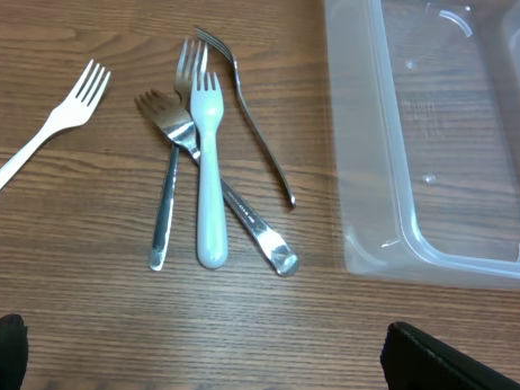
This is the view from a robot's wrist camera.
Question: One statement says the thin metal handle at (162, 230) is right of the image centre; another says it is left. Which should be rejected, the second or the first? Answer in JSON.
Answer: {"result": "the first"}

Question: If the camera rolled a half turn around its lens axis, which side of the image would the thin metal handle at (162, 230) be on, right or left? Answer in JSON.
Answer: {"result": "right"}

